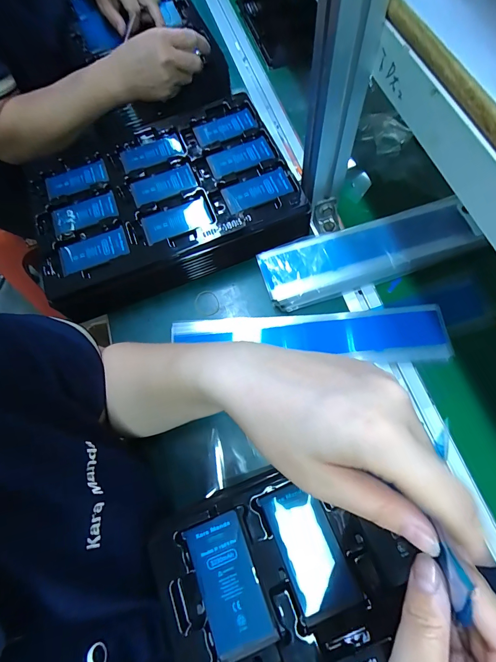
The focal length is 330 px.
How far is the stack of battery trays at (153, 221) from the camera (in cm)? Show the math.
Endpoints: (42, 280), (299, 183)
Actual span ~ 38.0 cm
Apparent span = sqrt((299 - 42)**2 + (280 - 183)**2) = 275 px
Depth = focal length * actual span / apparent span = 330 * 38.0 / 275 = 45.6 cm
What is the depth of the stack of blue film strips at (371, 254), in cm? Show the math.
Endpoints: (265, 287), (473, 220)
Actual span ~ 27.4 cm
Apparent span = sqrt((473 - 265)**2 + (287 - 220)**2) = 219 px
Depth = focal length * actual span / apparent span = 330 * 27.4 / 219 = 41.3 cm
